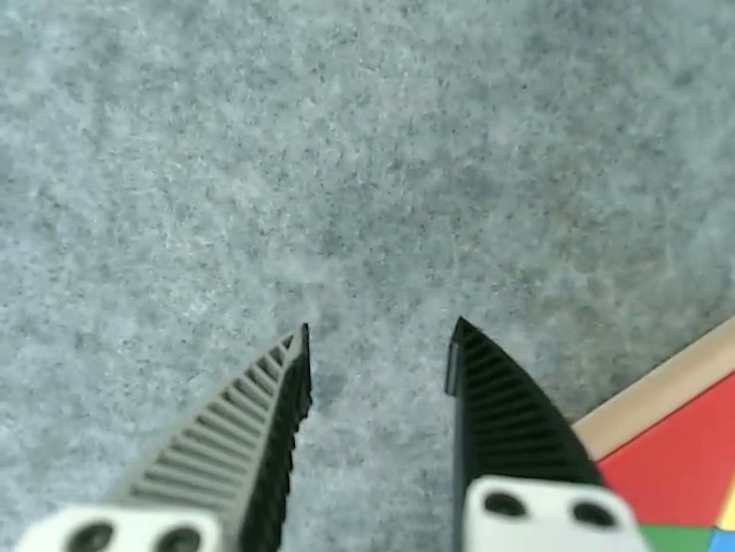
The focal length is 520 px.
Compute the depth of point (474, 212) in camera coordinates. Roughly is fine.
15 centimeters
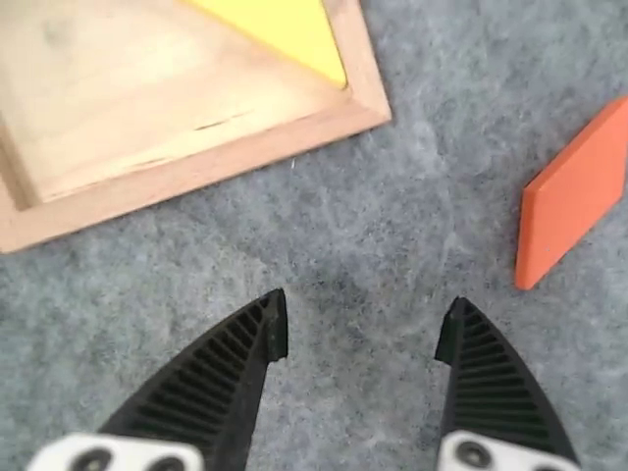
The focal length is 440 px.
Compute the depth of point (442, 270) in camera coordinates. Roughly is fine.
16 centimeters
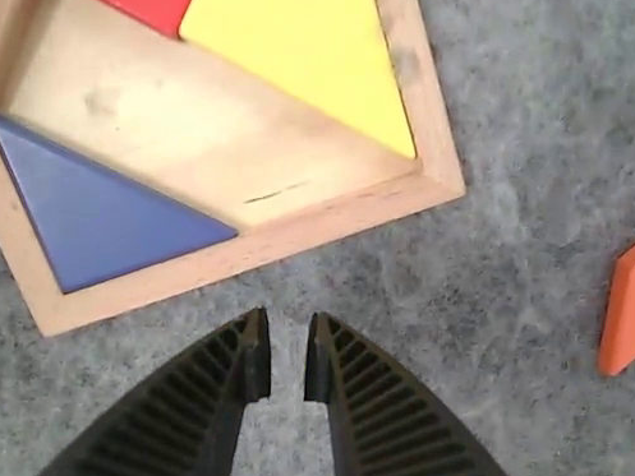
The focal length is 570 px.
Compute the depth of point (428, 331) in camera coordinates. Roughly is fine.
17 centimeters
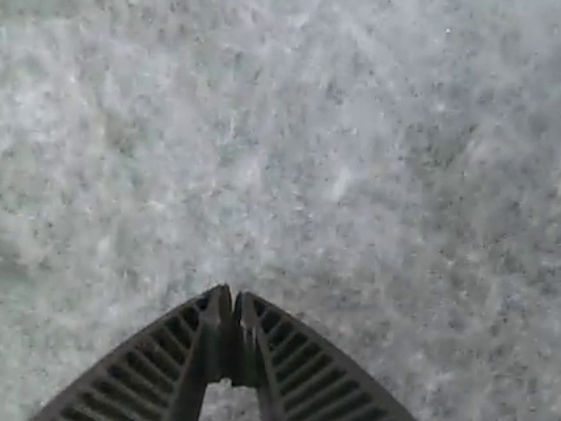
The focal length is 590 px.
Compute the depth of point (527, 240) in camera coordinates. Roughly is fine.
15 centimeters
